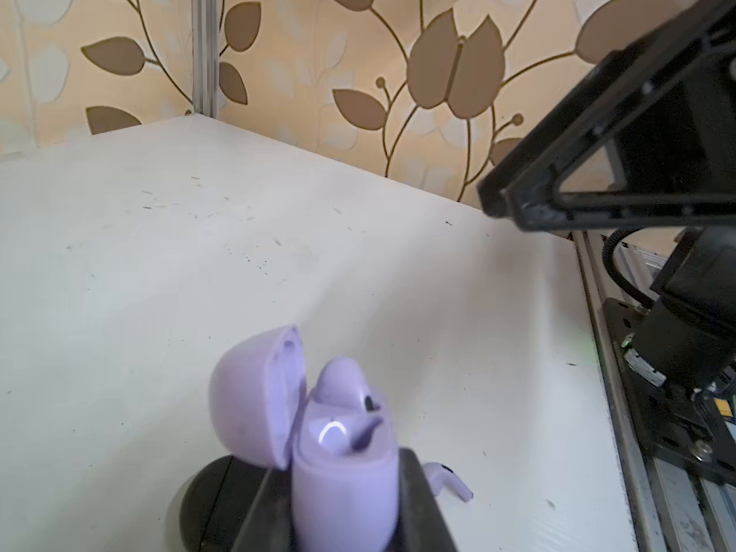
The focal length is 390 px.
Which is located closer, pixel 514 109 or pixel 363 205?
pixel 363 205

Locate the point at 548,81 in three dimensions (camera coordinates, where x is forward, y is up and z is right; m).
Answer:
(0.575, 0.271, 0.266)

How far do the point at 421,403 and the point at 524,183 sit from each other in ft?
0.668

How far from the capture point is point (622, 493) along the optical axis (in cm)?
27.6

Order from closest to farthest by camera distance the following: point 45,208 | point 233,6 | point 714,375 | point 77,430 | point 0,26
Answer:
point 77,430 → point 714,375 → point 45,208 → point 0,26 → point 233,6

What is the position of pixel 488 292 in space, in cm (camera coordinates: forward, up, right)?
(43.4, -1.5, 12.9)

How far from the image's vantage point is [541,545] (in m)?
0.237

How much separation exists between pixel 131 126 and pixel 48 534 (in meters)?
0.638

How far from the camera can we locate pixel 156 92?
664 mm

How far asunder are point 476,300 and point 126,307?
1.068 ft

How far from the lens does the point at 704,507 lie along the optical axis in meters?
0.287

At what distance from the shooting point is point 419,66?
62.6cm

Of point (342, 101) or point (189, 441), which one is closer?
point (189, 441)

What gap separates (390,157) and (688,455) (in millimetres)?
554

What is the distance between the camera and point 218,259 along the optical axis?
0.380 metres

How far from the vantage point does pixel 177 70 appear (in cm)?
68.9

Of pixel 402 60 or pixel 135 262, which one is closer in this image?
pixel 135 262

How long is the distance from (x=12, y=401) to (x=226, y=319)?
0.454 feet

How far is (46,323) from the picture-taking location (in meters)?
0.277

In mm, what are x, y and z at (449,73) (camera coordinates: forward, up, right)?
(615, 306, 130)

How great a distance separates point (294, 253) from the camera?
1.365ft

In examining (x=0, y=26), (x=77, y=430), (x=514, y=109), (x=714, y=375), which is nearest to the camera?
(x=77, y=430)

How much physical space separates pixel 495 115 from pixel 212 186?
0.445 meters
